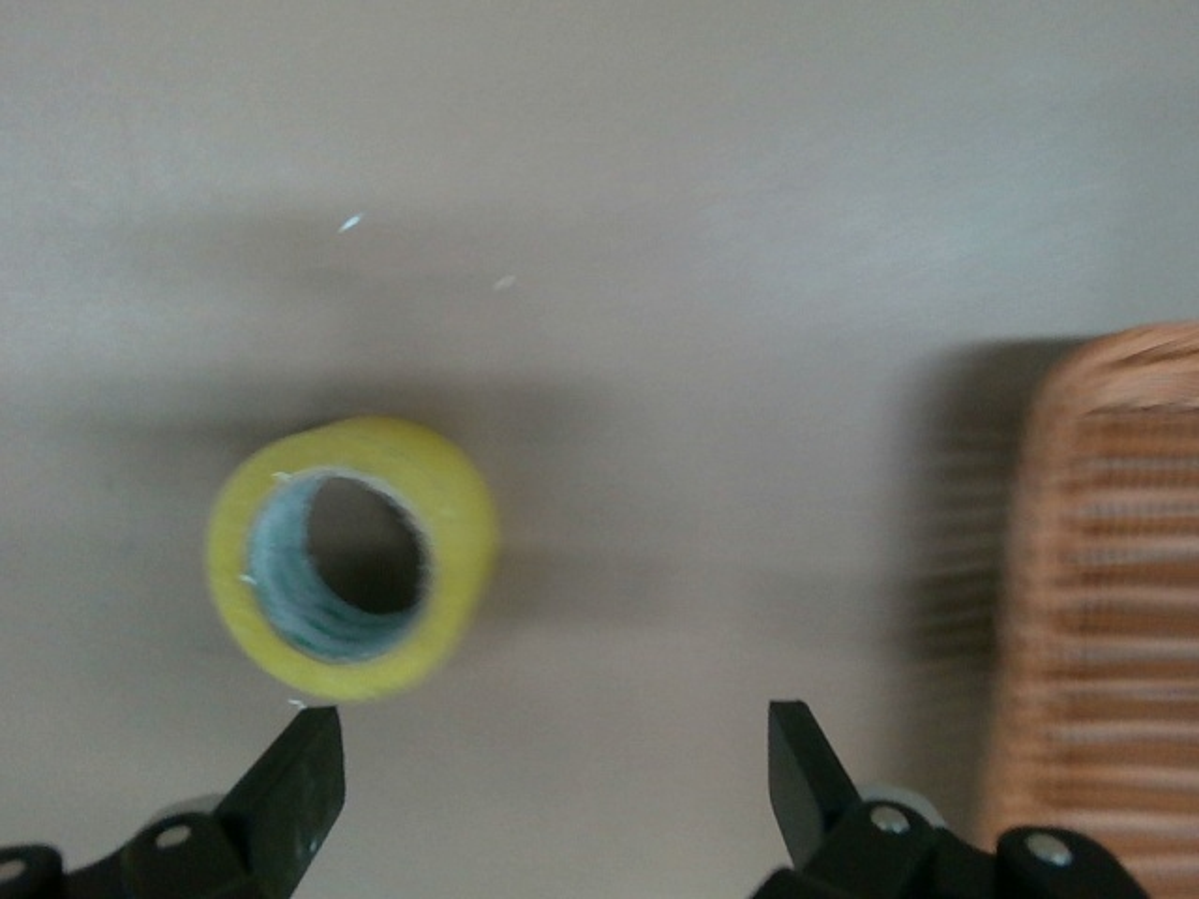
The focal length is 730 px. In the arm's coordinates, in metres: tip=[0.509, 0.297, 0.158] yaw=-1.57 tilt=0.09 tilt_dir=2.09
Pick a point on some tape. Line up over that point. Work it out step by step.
Tape: pixel (326, 647)
Spot straight below the gripper: (603, 533)
Offset right in the picture: about -0.112 m
Offset up in the picture: about -0.040 m
Picture right, in the arm's axes = (cos(yaw), sin(yaw)) = (cos(-1.57), sin(-1.57)) = (0.001, -1.000)
Picture up, in the arm's axes = (-sin(yaw), cos(yaw)) = (1.000, 0.001)
Move = offset right * picture right + offset up * picture up = -0.112 * (0.001, -1.000) + (-0.040) * (1.000, 0.001) = (-0.040, 0.112) m
New position = tip + move = (0.509, 0.297) + (-0.040, 0.112) = (0.469, 0.409) m
Distance to move = sqrt((-0.040)^2 + 0.112^2) = 0.119 m
Already lined up (within 0.02 m)? 0.119 >= 0.02, so no
